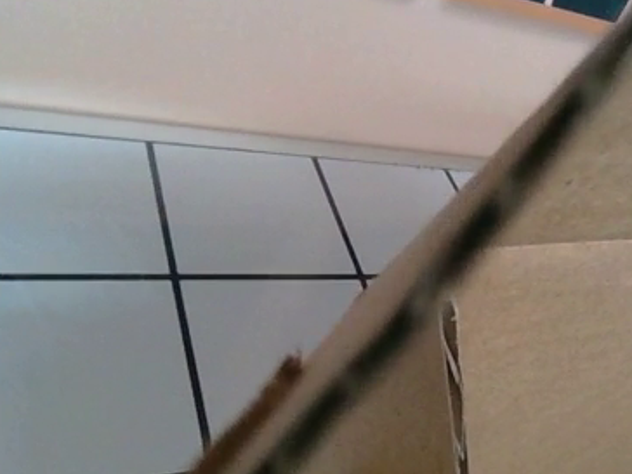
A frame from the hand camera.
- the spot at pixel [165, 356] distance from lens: 30 centimeters
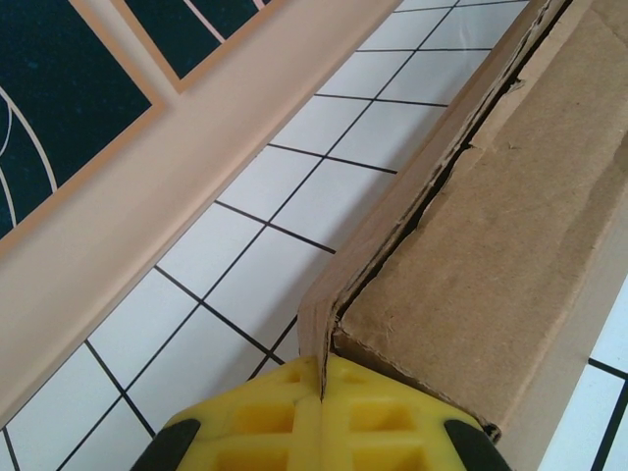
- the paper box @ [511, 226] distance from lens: 10 centimeters
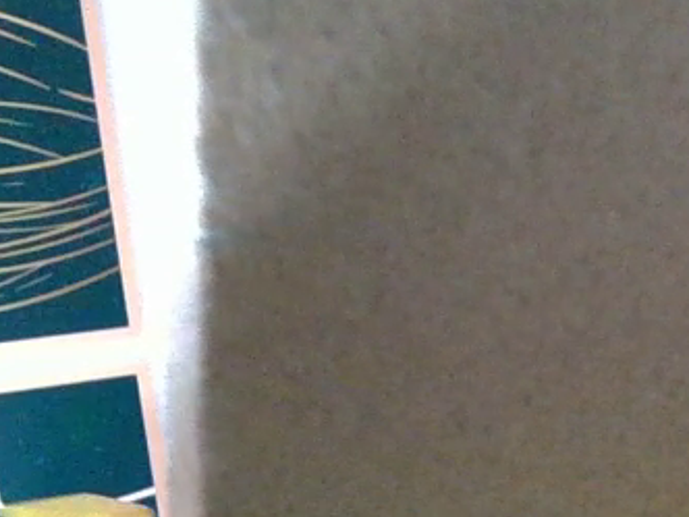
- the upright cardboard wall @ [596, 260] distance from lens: 5 centimeters
